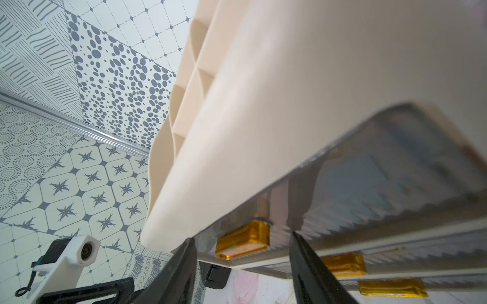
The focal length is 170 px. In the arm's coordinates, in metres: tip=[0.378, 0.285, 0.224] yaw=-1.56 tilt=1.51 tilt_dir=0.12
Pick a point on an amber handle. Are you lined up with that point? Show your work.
Amber handle: pixel (244, 241)
Where the gripper would land if lowered vertically: (242, 245)
Error right in the image: about 0.011 m
Error up in the image: about -0.004 m
Image right, in the arm's axes = (cos(yaw), sin(yaw)) = (cos(-1.56), sin(-1.56)) = (0.011, -1.000)
Image up, in the arm's axes = (-sin(yaw), cos(yaw)) = (1.000, 0.011)
Move = error right * image right + error up * image up = 0.011 * (0.011, -1.000) + (-0.004) * (1.000, 0.011) = (-0.004, -0.011) m
New position = tip + move = (0.378, 0.285) + (-0.004, -0.011) = (0.374, 0.274) m
Length of the move = sqrt((-0.004)^2 + (-0.011)^2) = 0.012 m
Lined up (within 0.02 m)? 0.012 < 0.02, so yes
